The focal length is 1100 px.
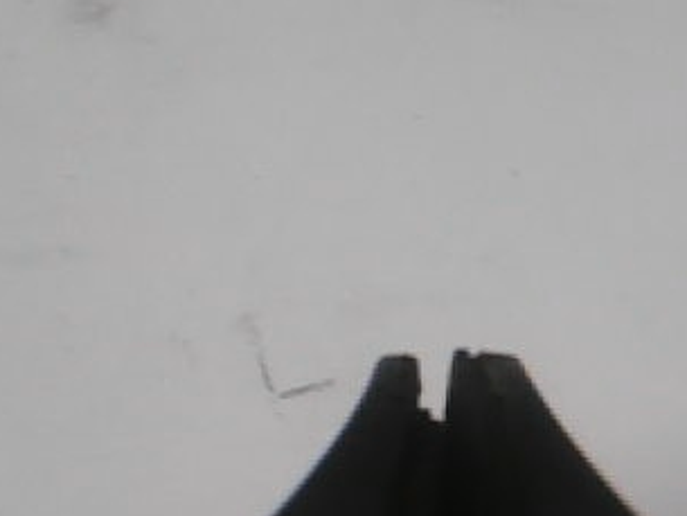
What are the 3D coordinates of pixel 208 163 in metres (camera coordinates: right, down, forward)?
(-0.043, -0.030, 0.359)

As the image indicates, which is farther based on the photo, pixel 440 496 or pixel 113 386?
pixel 113 386

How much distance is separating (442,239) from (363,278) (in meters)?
0.027

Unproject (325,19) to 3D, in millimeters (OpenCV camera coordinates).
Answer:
(-6, -80, 369)

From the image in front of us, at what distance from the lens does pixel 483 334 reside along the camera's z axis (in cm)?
33.5

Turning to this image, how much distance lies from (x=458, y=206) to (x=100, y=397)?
122mm

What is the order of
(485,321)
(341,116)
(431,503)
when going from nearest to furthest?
(431,503), (485,321), (341,116)

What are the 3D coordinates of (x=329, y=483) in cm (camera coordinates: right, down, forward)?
(-0.1, 1.9, 9.5)

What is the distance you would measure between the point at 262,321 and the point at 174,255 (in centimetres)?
3.5

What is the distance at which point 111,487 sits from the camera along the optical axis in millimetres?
334

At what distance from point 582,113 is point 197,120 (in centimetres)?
12.5

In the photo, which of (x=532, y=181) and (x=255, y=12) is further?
(x=255, y=12)

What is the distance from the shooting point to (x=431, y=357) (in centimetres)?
33.5

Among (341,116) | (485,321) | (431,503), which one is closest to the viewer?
(431,503)

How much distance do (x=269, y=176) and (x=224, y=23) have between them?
58 mm

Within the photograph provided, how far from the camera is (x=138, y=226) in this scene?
355 millimetres

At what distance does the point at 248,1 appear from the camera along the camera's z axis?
373 mm

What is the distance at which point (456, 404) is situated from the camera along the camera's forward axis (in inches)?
4.80

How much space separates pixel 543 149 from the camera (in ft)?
1.145

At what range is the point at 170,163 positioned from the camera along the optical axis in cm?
36.0

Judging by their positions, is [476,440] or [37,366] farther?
[37,366]

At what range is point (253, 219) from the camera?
13.87 inches

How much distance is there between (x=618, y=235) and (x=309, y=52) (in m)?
0.118
